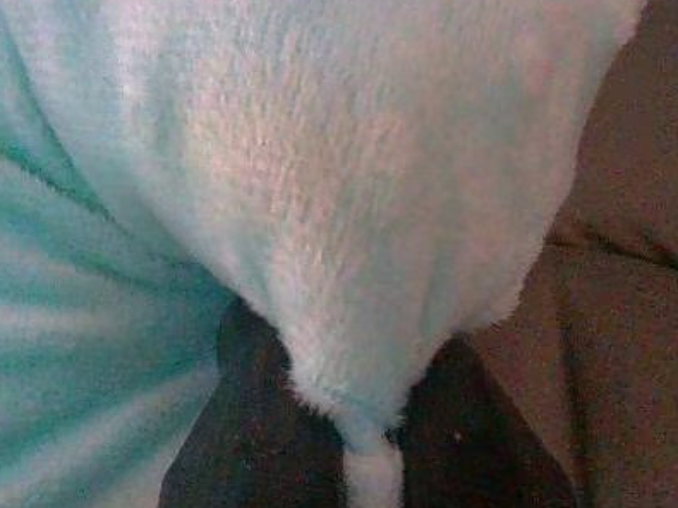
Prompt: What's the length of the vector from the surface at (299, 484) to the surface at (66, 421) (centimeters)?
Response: 4.6 cm

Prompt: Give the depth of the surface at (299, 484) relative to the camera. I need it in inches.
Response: 2.4 in

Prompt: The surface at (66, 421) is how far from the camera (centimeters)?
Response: 9.3 cm

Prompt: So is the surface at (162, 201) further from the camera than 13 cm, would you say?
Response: no

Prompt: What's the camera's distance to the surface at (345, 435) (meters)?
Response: 0.067 m

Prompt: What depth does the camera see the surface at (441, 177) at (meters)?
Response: 0.064 m

